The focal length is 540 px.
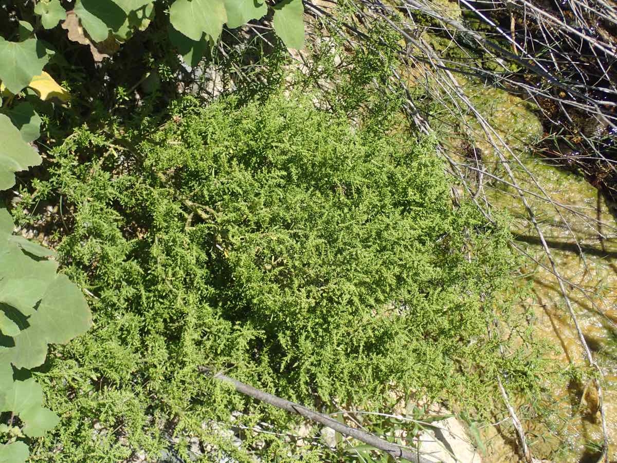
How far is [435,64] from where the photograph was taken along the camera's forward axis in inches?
121

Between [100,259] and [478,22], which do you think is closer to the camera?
[100,259]

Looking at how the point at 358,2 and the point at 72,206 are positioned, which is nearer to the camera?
the point at 72,206

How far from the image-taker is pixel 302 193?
2.34m

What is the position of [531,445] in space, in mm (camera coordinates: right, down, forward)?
(1327, 1275, 3225)

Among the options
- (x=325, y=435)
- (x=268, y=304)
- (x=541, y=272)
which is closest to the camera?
(x=268, y=304)

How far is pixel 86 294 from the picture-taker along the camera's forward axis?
2311 mm

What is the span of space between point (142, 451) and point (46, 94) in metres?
1.54

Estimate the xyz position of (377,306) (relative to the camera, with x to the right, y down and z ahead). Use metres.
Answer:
(0.30, 0.33, 2.36)

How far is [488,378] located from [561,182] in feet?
6.07

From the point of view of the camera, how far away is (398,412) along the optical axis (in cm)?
288

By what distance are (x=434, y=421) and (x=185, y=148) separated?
1813 millimetres

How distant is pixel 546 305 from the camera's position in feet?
11.7

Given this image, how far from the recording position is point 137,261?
2.36m

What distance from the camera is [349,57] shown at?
3.01 meters

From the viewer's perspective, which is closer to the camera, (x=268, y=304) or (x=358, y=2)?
(x=268, y=304)

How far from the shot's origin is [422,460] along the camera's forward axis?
96.9 inches

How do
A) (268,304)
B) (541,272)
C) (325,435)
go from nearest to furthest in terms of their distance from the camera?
(268,304) < (325,435) < (541,272)

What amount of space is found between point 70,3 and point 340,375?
1967 mm

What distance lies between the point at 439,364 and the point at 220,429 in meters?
1.01

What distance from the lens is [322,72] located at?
2.81 metres

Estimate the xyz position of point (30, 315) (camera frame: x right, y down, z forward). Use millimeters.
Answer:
(-1042, 314, 2025)

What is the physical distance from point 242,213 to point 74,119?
2.89 ft
